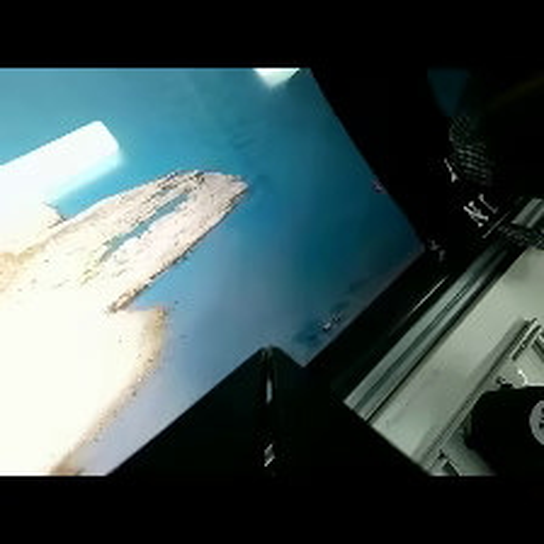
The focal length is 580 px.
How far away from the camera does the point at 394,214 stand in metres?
0.77

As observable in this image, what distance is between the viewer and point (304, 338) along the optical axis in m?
0.66

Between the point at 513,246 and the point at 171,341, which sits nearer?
the point at 171,341

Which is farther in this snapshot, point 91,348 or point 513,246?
point 513,246

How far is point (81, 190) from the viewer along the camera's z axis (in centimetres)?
59.8

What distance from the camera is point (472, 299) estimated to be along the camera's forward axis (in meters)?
0.78

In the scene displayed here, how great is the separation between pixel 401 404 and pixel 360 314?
11.5cm

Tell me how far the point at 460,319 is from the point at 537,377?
0.500ft

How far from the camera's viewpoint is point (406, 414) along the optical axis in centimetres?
68.2

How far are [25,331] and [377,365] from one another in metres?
0.38

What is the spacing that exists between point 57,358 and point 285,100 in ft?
1.40

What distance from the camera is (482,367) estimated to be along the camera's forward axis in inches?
29.58

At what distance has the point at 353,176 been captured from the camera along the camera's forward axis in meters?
0.76

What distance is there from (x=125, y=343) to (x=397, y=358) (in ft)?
1.05

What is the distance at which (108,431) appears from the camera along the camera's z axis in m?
0.54

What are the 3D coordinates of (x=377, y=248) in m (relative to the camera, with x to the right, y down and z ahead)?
(0.158, -0.041, 0.744)

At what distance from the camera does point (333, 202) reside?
0.73 meters

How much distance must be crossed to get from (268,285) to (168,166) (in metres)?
0.17

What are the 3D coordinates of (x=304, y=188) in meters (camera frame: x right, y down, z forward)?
(0.063, -0.115, 0.721)

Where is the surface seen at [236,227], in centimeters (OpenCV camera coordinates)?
(-1.9, -6.2, 66.4)

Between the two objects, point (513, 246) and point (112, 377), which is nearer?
point (112, 377)
